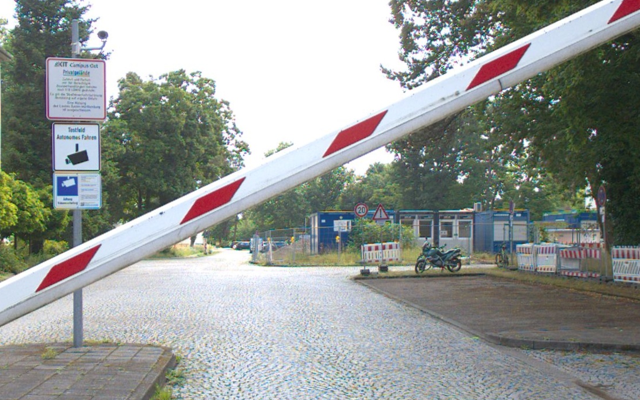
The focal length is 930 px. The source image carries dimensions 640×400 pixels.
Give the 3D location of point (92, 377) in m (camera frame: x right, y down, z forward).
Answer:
(-2.30, 1.71, 9.27)

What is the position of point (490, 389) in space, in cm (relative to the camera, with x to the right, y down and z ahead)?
(193, 204, 1062)

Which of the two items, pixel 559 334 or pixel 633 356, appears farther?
pixel 559 334

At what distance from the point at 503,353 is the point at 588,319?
17.9ft

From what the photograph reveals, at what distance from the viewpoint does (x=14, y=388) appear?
27.1ft

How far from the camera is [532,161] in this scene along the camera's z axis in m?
38.6

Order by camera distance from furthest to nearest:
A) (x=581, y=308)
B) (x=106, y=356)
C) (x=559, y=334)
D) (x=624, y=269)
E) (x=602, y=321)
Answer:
(x=624, y=269) > (x=581, y=308) > (x=602, y=321) > (x=559, y=334) > (x=106, y=356)

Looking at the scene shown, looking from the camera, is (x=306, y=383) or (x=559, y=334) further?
(x=559, y=334)

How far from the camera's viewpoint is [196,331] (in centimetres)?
1563

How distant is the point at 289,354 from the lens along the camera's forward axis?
12933mm

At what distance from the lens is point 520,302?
77.2 feet

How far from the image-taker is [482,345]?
15110 mm

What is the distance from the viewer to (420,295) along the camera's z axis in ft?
90.9

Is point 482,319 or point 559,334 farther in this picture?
point 482,319

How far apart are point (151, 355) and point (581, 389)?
503 centimetres

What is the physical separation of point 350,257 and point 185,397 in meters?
44.6

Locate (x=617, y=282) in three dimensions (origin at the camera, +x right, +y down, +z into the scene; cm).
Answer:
(891, 237, 2850)

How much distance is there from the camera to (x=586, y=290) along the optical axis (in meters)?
26.9

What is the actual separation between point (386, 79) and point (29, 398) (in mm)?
39343

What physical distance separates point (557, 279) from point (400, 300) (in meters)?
7.51

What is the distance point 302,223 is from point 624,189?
1269 inches

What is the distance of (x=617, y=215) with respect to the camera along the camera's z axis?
120 ft

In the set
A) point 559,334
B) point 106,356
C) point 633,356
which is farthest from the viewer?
point 559,334
